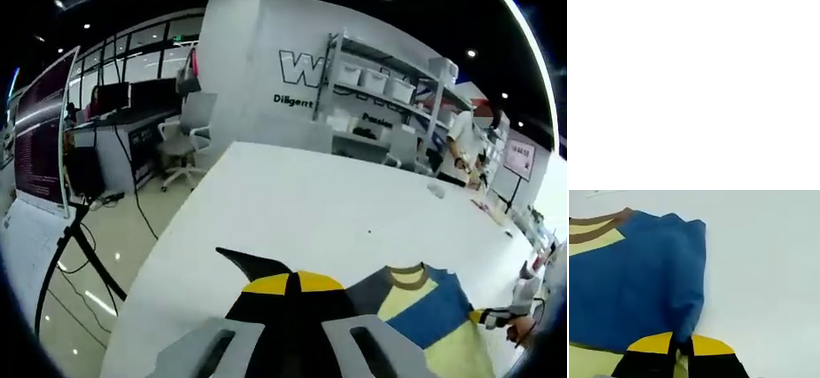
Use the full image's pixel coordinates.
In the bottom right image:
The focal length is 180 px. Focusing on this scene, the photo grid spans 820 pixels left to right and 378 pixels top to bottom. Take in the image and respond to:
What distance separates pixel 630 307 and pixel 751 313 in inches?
3.87

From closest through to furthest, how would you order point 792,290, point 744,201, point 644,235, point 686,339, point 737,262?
point 686,339 < point 792,290 < point 737,262 < point 644,235 < point 744,201

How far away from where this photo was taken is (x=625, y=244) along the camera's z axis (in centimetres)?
19.1

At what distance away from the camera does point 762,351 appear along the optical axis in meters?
0.120

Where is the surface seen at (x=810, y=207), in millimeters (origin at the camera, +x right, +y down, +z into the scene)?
(193, -113, 231)

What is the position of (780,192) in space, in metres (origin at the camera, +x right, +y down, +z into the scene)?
(0.157, -0.154, 0.265)

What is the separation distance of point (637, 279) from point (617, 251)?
51 millimetres

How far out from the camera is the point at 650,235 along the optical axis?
0.623 feet

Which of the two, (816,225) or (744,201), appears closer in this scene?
(816,225)

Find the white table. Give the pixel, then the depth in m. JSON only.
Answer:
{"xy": [804, 235], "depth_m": 0.190}

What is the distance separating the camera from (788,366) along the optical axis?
0.109 metres

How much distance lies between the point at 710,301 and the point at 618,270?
9.3 cm

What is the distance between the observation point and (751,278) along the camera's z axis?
160 millimetres

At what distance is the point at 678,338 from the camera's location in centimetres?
11.4

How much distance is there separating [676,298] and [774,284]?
0.088 m

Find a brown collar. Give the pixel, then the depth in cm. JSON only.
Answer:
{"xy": [592, 228], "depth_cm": 22.4}

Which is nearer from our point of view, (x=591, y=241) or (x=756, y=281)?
(x=756, y=281)

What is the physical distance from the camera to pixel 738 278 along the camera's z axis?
16.1 cm

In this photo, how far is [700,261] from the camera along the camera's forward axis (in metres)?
0.167
